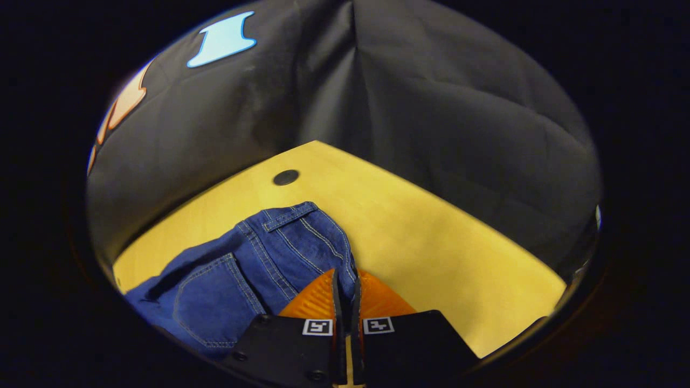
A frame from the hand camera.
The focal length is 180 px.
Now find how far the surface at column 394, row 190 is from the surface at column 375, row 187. 1.3 inches
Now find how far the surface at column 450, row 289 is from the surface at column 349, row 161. 12.6 inches
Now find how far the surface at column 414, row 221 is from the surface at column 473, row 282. 4.8 inches
